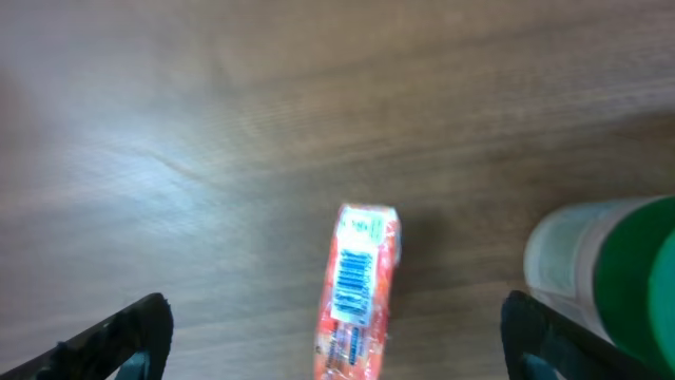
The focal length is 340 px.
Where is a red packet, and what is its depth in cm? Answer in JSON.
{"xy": [364, 258], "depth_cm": 13.6}
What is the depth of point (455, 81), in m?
0.193
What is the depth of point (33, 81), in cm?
21.7
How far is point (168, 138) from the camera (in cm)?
20.6
